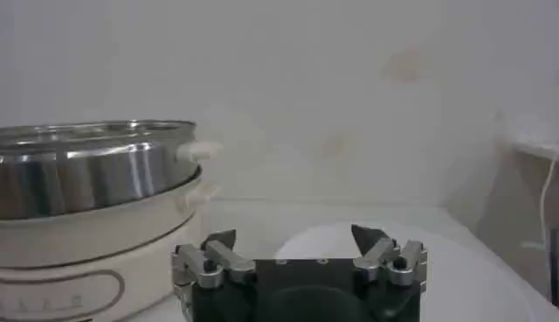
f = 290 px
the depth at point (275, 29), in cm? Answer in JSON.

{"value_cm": 63}

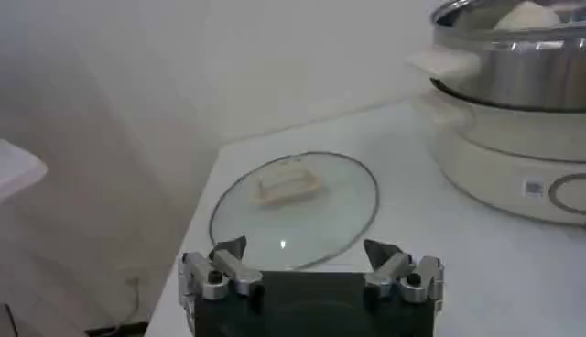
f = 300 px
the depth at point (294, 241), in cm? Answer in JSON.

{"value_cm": 43}

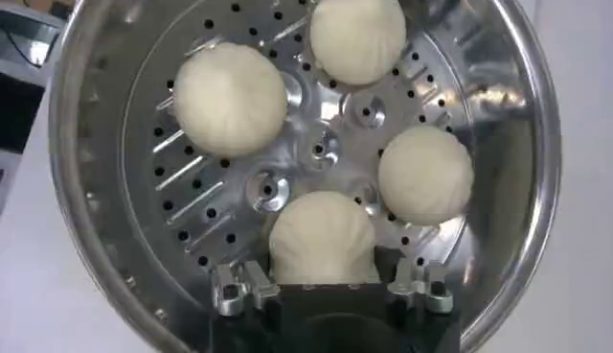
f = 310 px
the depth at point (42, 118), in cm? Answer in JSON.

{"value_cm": 34}

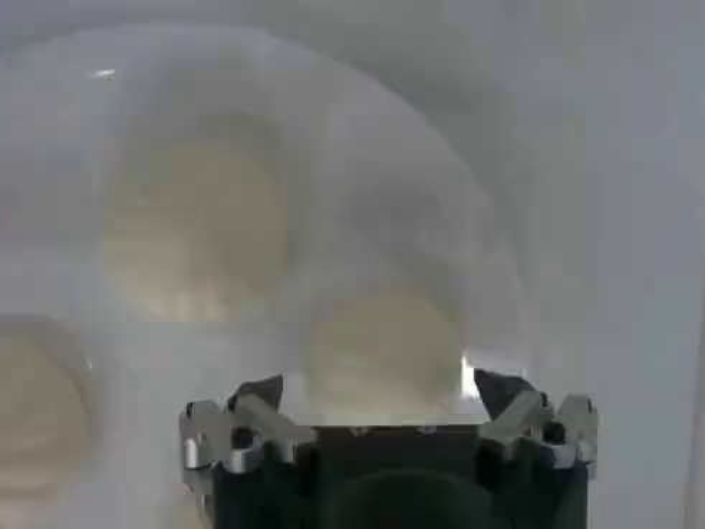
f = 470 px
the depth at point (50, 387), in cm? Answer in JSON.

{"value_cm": 20}

